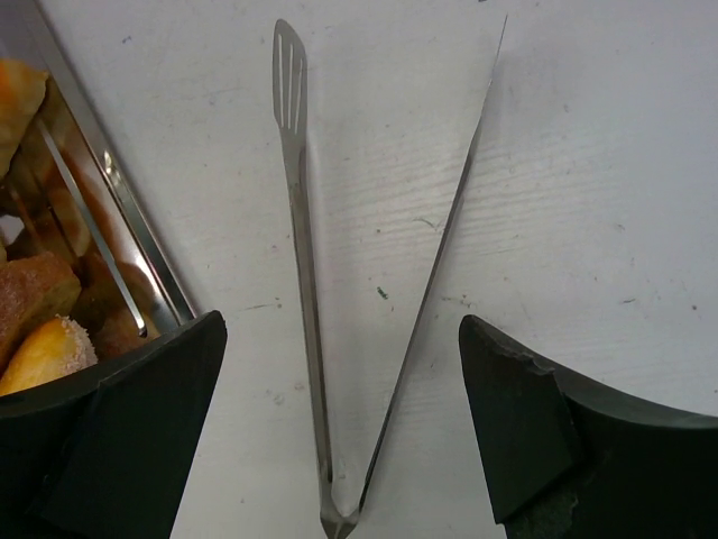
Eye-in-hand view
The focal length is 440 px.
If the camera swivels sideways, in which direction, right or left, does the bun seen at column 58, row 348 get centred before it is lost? Left.
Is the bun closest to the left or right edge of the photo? Left.
